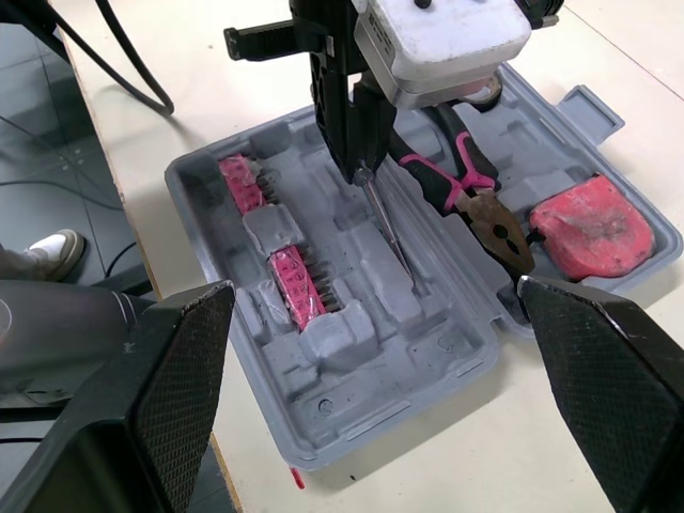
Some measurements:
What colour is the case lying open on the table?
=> Grey
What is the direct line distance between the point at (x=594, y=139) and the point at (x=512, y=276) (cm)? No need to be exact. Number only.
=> 11
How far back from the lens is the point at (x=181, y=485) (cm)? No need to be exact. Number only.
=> 7
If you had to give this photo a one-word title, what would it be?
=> Toolkit
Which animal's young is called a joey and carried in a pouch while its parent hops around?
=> A kangaroo
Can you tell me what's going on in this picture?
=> A robotic gripper is working over an open toolkit case on a pale table, with pliers and other tools sitting in it.
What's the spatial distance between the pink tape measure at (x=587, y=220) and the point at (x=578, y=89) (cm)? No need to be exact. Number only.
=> 9
